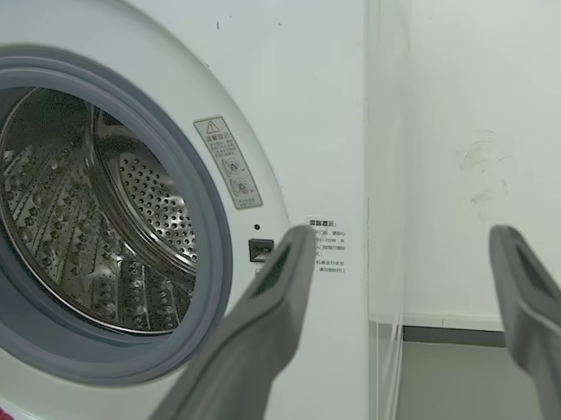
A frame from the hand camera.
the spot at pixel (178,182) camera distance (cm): 41.8
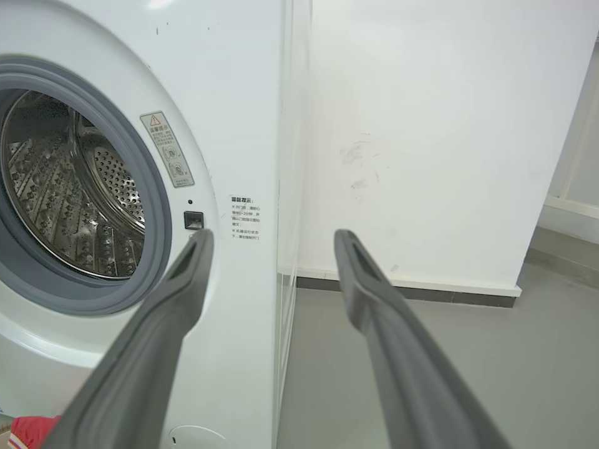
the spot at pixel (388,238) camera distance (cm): 97.2
